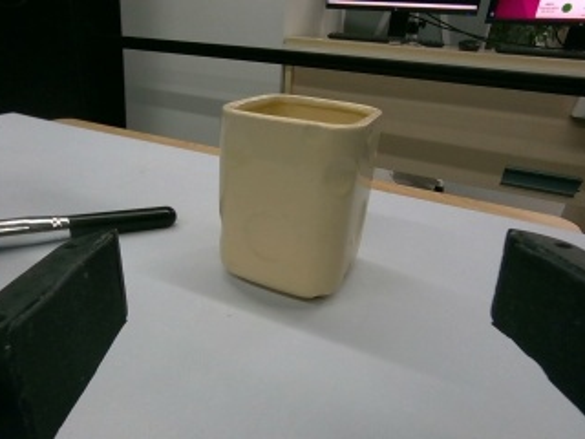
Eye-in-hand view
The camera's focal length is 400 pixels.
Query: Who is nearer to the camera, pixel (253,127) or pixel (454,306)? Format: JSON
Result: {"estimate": "pixel (253,127)"}
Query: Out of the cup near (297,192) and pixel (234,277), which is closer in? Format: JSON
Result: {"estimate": "cup near (297,192)"}
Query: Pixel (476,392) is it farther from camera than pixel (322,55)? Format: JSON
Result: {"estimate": false}
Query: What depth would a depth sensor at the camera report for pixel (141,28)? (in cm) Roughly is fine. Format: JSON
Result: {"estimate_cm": 153}
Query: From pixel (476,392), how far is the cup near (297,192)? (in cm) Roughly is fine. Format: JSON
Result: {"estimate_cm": 13}
